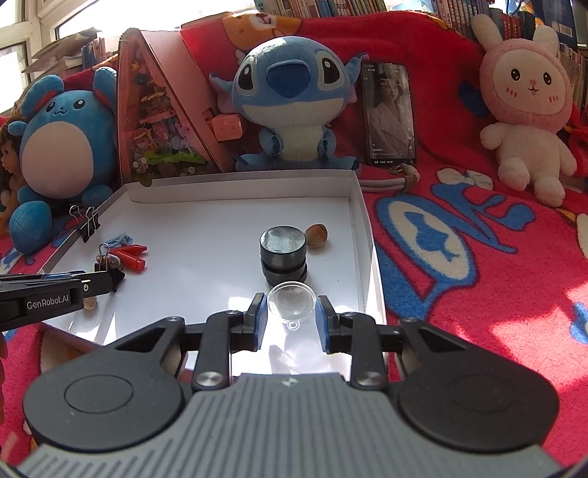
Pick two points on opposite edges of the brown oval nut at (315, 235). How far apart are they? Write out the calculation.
Real size ≈ 2.0 cm
Endpoints: (314, 224), (318, 247)
Apparent size = √((318 - 314)² + (247 - 224)²) = 23 px
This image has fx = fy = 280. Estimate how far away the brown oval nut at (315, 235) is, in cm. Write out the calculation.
Depth = focal length · real size / apparent size = 280 · 2.0 / 23 = 24.3 cm
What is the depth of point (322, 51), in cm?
26.7
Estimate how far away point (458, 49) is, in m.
0.294
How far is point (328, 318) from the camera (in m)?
0.100
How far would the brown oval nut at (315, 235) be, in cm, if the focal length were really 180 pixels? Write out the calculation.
Depth = focal length · real size / apparent size = 180 · 2.0 / 23 = 15.7 cm
